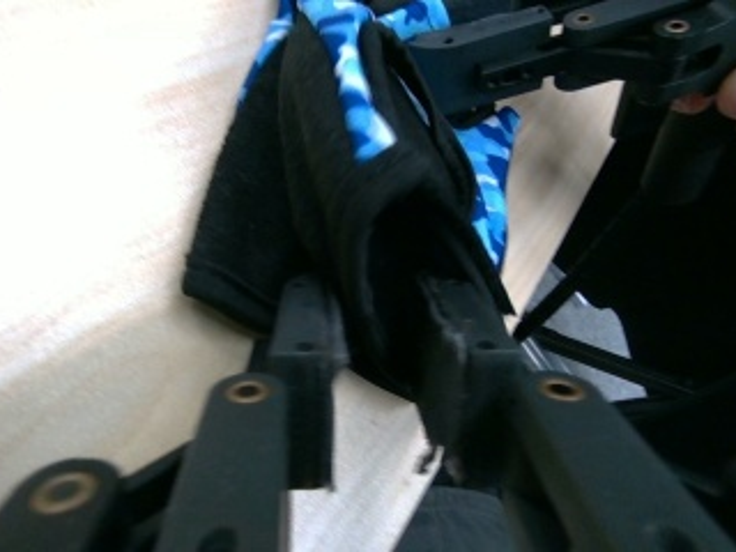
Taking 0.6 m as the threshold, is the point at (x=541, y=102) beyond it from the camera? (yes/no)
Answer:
No
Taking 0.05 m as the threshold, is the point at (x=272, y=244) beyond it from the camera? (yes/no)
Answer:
Yes
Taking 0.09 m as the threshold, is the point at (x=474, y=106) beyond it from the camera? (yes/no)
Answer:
Yes
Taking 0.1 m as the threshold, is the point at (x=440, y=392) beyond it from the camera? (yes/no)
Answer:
No
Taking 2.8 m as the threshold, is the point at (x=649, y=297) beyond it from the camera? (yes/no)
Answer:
No
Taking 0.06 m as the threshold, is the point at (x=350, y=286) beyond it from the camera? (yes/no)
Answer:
Yes
